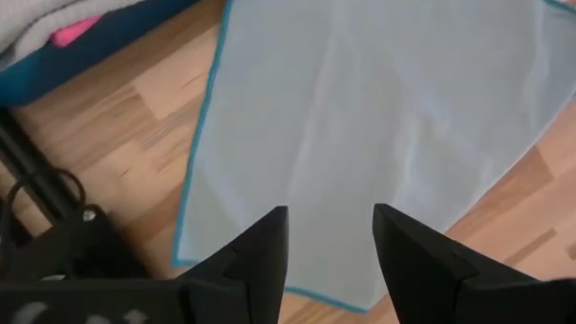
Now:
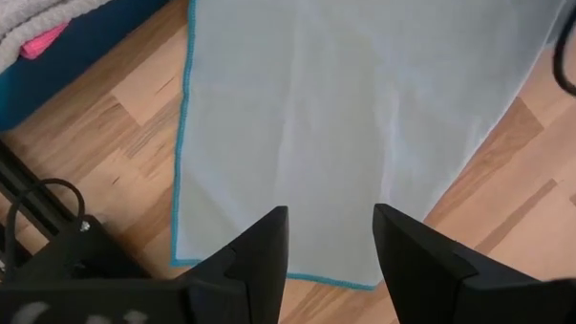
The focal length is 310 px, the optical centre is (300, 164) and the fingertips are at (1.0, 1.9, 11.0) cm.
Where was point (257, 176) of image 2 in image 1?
[268, 183]
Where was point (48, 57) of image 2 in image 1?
[77, 45]
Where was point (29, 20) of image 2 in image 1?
[64, 8]
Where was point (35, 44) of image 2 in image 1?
[68, 32]
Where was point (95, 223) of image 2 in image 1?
[99, 213]
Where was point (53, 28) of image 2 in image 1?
[88, 18]
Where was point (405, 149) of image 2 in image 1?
[418, 179]
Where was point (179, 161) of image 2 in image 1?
[192, 160]
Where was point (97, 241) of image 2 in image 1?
[101, 232]
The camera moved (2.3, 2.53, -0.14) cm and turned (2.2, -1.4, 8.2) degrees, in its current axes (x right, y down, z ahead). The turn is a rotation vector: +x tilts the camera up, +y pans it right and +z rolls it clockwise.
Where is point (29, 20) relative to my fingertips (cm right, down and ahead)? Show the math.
Same point in image 1: (64, 8)
Lens distortion: small
With the camera's turn undone = (64, 8) rotated by (-2.2, 1.4, -8.2) degrees = (61, 59)
Shift in y = 59 - 20 = 39 px
Pixels from centre = 59 - 164 = -105 px
Depth = (focal length * move down - pixels from centre * move ahead) / shift = (310 * 2.53 - (-105) * (-0.14)) / 39 = (784.3 - 14.7) / 39 = 769.6 / 39 = 19.7 cm
Right of the camera ~ -17.5 cm
Down from the camera ~ -9.3 cm
Offset = (right, down, depth) - fingertips = (-17.5, -9.3, 19.7) - (1.0, 1.9, 11.0) = (-18.5, -11.2, 8.7) cm
Between the fingers? no
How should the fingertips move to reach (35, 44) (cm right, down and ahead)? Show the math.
Same point in image 1: (68, 32)
Lens distortion: small
With the camera's turn undone = (68, 32) rotated by (-2.2, 1.4, -8.2) degrees = (68, 81)
Shift in y = 81 - 44 = 37 px
Pixels from centre = 81 - 164 = -83 px
Depth = (focal length * move down - pixels from centre * move ahead) / shift = (310 * 2.53 - (-83) * (-0.14)) / 37 = (784.3 - 11.62) / 37 = 772.68 / 37 = 20.9 cm
Right of the camera ~ -18.1 cm
Down from the camera ~ -8.2 cm
Offset = (right, down, depth) - fingertips = (-18.1, -8.2, 20.9) - (1.0, 1.9, 11.0) = (-19.1, -10.1, 9.9) cm
Between the fingers? no
